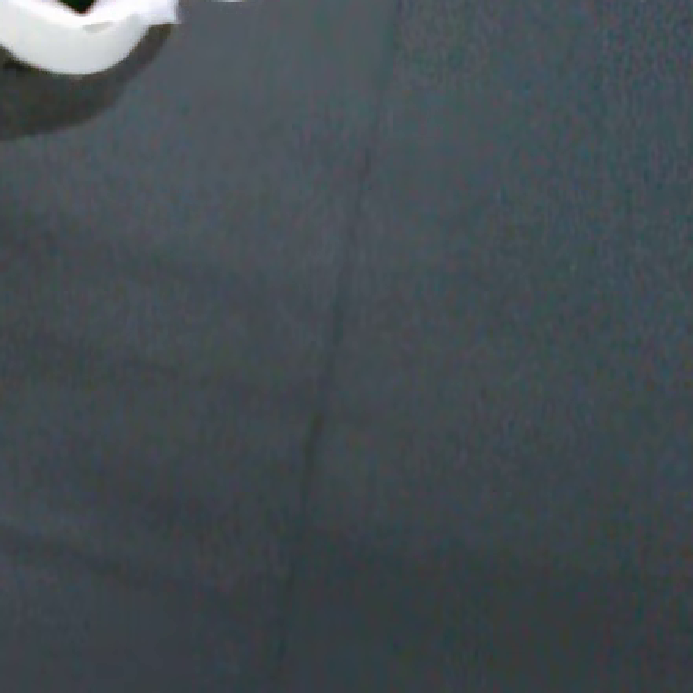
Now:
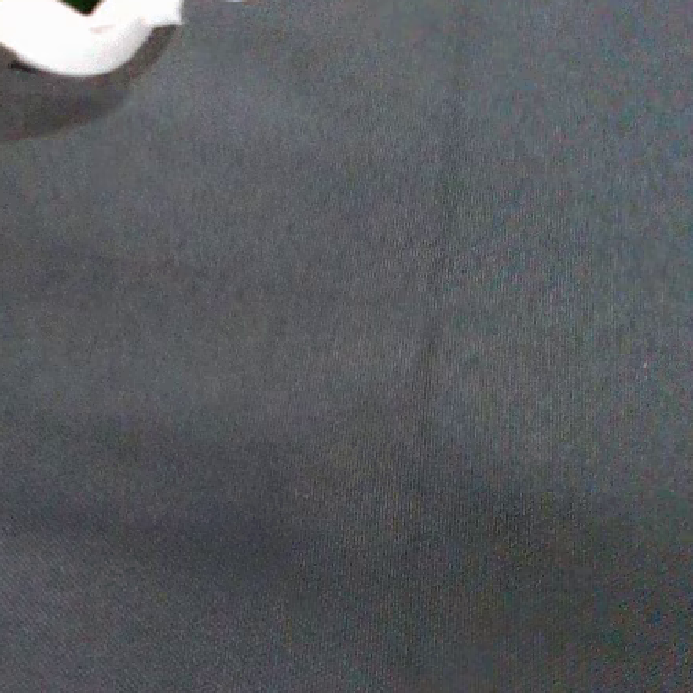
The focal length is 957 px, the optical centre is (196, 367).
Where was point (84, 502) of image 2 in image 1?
[60, 538]
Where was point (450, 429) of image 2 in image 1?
[324, 497]
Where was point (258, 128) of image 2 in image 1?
[202, 259]
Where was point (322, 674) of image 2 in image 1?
[221, 667]
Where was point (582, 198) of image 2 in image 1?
[434, 328]
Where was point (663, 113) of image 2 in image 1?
[501, 265]
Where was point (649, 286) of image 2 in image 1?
[475, 398]
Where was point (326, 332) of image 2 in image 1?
[241, 420]
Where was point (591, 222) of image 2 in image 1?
[439, 347]
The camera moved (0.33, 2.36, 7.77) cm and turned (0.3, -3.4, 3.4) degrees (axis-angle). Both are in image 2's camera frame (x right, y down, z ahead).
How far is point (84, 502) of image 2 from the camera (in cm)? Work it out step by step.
In image 1: (60, 538)
Lens distortion: small
Corrected for the turn = (60, 538) rotated by (-0.3, 3.4, -3.4) degrees = (128, 548)
Shift in y = 548 - 502 = 46 px
Pixels from centre = 548 - 367 = 181 px
Depth = (focal length × move down - pixels from centre × move ahead) / shift = (957 × 2.36 - 181 × 7.77) / 46 = (2258.52 - 1406.37) / 46 = 852.15 / 46 = 18.5 cm
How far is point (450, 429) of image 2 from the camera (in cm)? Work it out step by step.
In image 1: (324, 497)
Lens distortion: small
Corrected for the turn = (324, 497) rotated by (-0.3, 3.4, -3.4) degrees = (390, 494)
Shift in y = 494 - 429 = 65 px
Pixels from centre = 494 - 367 = 127 px
Depth = (focal length × move down - pixels from centre × move ahead) / shift = (957 × 2.36 - 127 × 7.77) / 65 = (2258.52 - 986.79) / 65 = 1271.73 / 65 = 19.6 cm
